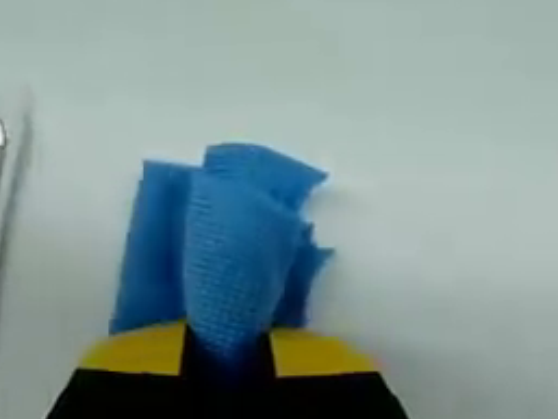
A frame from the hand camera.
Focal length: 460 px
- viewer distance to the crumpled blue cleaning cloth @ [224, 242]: 10.6 cm.
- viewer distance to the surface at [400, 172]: 13.8 cm.
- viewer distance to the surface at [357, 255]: 13.7 cm.
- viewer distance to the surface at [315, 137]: 14.0 cm.
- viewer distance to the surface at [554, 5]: 14.1 cm.
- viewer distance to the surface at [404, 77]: 14.1 cm.
